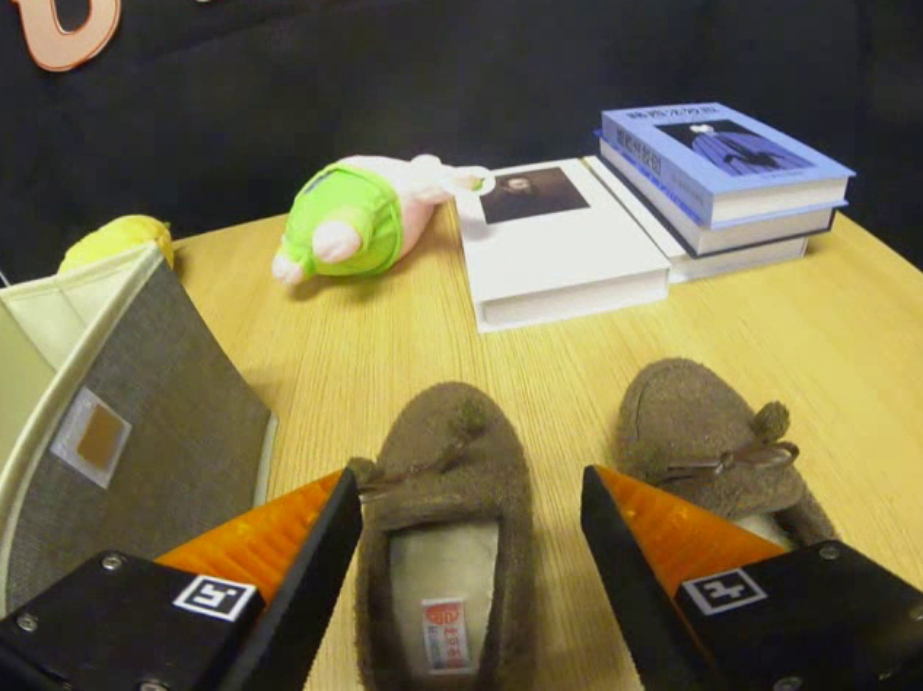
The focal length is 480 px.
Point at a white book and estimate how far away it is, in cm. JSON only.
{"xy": [565, 263], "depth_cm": 37.1}
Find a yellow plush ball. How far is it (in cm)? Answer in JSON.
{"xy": [137, 229], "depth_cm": 47.0}
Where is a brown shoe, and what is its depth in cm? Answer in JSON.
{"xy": [700, 445], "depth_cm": 17.4}
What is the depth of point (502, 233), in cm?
43.1
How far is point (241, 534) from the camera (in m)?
0.095
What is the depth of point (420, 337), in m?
0.373
